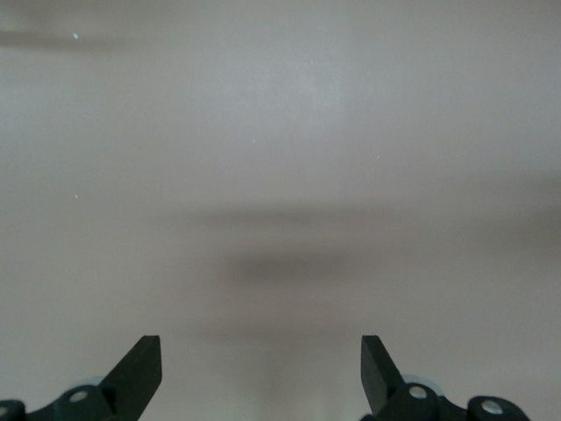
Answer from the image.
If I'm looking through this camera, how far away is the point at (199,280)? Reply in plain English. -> Close to 59.2 cm.
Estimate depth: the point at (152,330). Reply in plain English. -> Estimated at 61.9 cm.
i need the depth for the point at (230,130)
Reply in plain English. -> About 52.7 cm from the camera.
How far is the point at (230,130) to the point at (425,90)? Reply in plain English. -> Around 29.9 cm, point to point.
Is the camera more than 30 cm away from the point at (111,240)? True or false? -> true
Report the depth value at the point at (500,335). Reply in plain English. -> About 59.8 cm.
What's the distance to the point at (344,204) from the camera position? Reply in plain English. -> Estimated at 55.0 cm.
